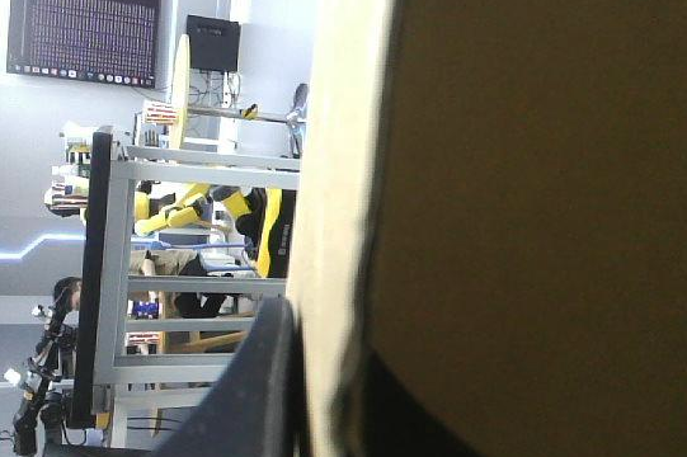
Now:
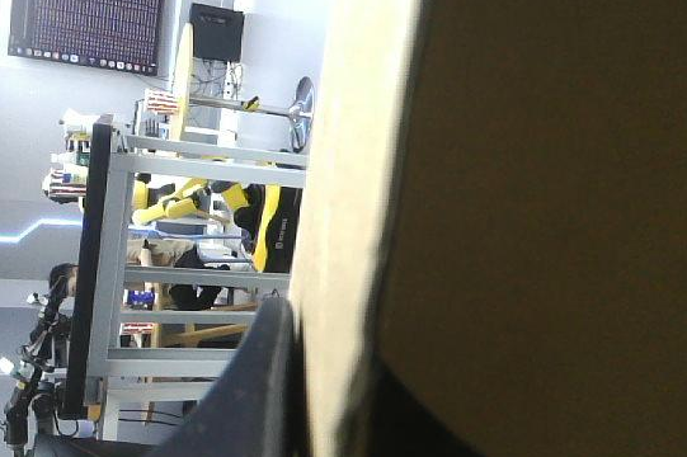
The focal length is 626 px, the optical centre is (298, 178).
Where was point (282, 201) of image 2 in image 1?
[283, 206]
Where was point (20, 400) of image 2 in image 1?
[29, 411]
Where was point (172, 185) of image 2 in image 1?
[173, 195]
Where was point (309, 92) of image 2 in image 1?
[306, 98]
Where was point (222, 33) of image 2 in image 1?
[219, 44]
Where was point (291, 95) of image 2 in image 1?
[289, 102]
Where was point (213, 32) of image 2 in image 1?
[210, 43]
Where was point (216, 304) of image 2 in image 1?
[221, 312]
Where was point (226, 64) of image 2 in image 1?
[223, 74]
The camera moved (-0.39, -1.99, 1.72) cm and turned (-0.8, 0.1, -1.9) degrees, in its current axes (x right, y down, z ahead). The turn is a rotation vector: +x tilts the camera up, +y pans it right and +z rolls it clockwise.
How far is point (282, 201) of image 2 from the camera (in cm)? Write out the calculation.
Match in image 1: (283, 206)
Lens distortion: small
Without the rotation = (283, 206) rotated by (0.8, -0.1, 1.9) degrees = (281, 197)
Shift in y = 197 - 201 = -4 px, too small to triangulate
Depth by eye ≈ 379.9 cm
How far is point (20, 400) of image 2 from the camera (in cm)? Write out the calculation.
Match in image 1: (29, 411)
Lens distortion: small
Without the rotation = (29, 411) rotated by (0.8, -0.1, 1.9) degrees = (22, 392)
Shift in y = 392 - 400 = -8 px, too small to triangulate
Depth by eye ≈ 204.9 cm
